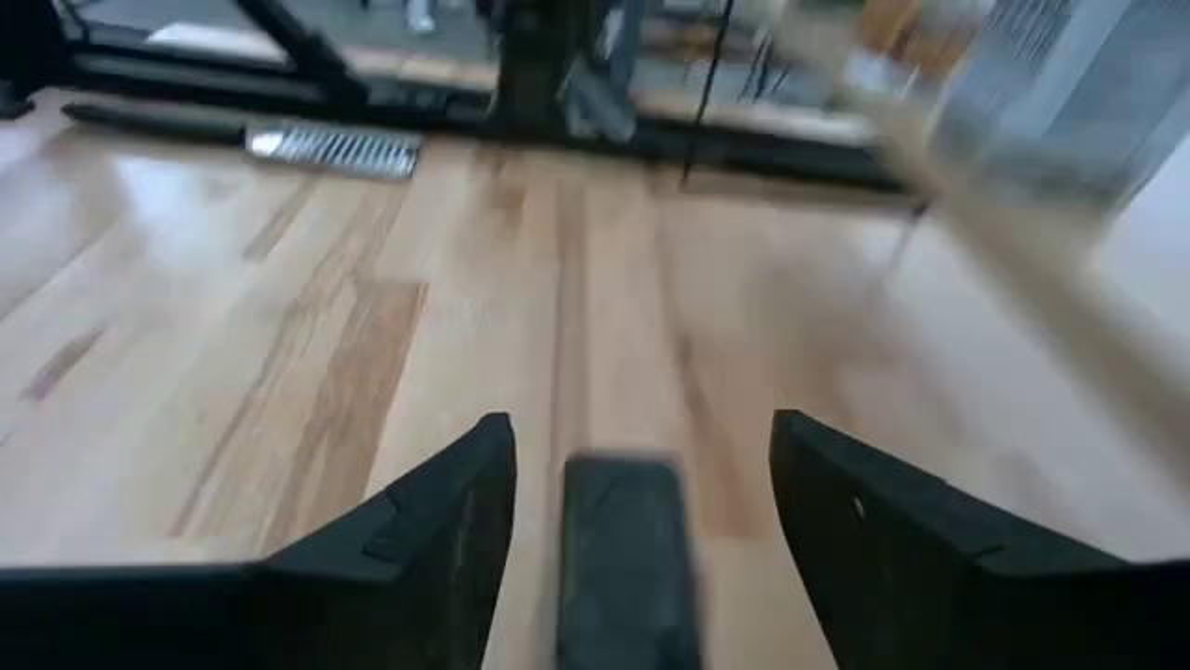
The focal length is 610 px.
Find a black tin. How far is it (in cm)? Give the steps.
Pixel: (623, 557)
Edges: (560, 562), (692, 562)
Span in pixels = 692 − 560 = 132 px
Real span ≈ 3.0 cm
Depth = focal length × real span ÷ span in pixels = 610 × 3.0 ÷ 132 = 13.9 cm
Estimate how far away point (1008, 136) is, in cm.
15.1
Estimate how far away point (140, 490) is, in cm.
21.7
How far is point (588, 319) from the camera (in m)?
0.33
